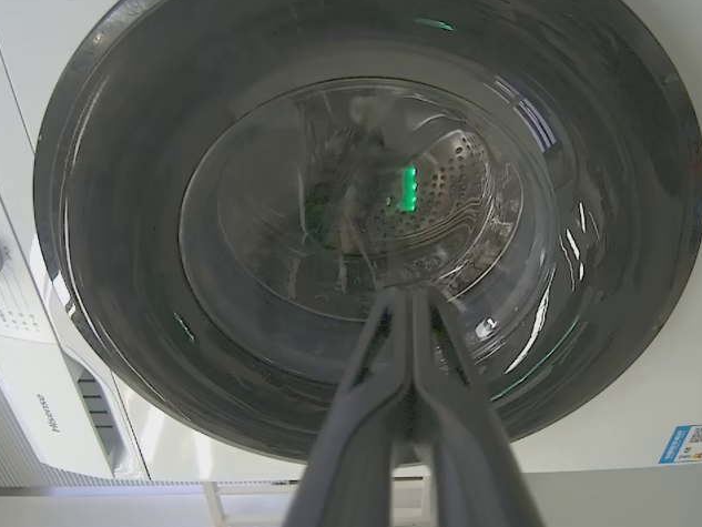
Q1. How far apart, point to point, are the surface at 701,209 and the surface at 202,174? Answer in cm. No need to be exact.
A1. Approximately 34cm

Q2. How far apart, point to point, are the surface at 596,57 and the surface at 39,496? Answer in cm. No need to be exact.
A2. Approximately 178cm

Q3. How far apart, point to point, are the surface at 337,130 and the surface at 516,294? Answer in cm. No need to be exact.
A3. Approximately 20cm

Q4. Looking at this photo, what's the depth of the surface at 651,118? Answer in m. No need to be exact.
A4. Approximately 0.32m

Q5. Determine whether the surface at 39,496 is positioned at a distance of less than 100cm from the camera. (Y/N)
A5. N

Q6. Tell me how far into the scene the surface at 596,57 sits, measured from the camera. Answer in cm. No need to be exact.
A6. Approximately 30cm

